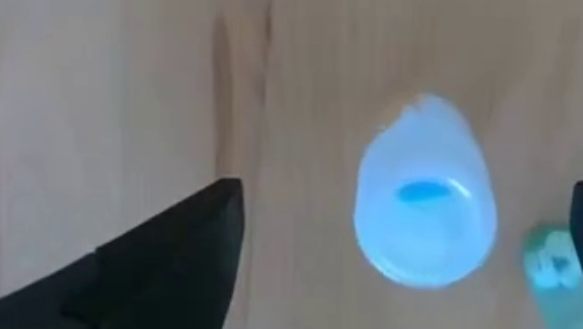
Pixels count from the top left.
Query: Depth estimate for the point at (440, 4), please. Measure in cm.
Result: 17
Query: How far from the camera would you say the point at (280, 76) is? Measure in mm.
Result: 184
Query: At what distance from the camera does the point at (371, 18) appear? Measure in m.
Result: 0.17
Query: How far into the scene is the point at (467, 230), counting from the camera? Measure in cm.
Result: 12
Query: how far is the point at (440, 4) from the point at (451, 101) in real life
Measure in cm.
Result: 3
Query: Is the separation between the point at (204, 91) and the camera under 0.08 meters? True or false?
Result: false
